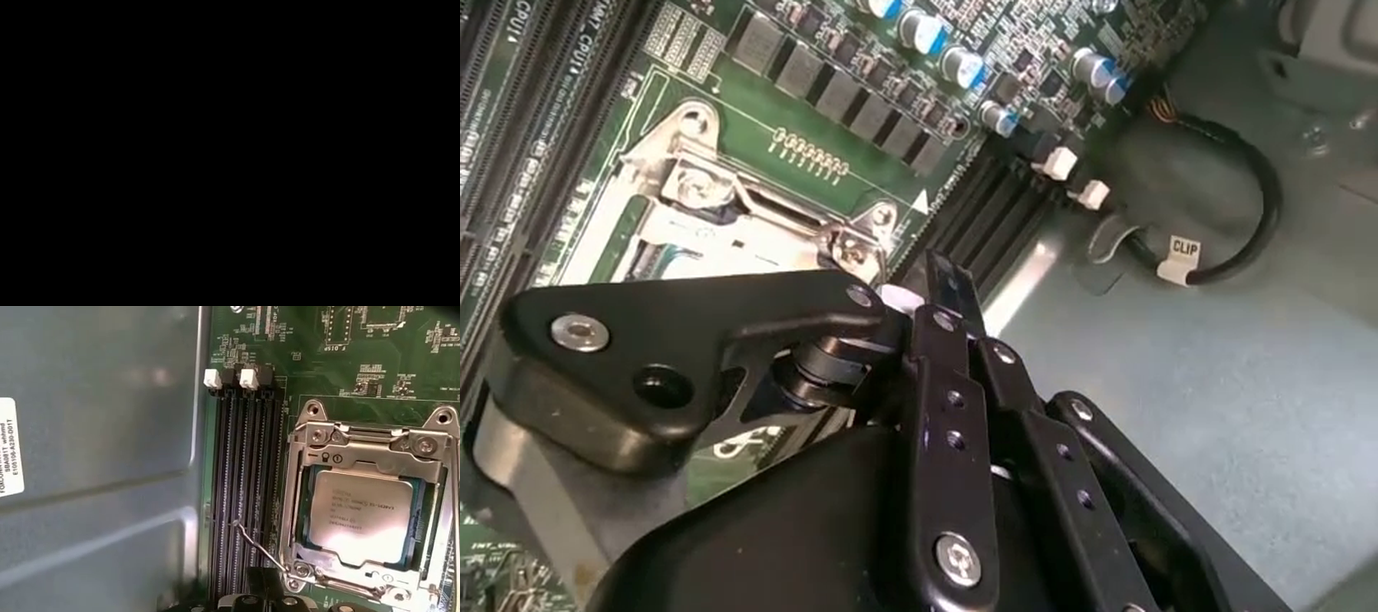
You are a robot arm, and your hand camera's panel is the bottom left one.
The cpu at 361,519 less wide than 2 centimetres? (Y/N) N.
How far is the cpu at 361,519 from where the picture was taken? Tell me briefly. Roughly 14.9 centimetres from the viewpoint.
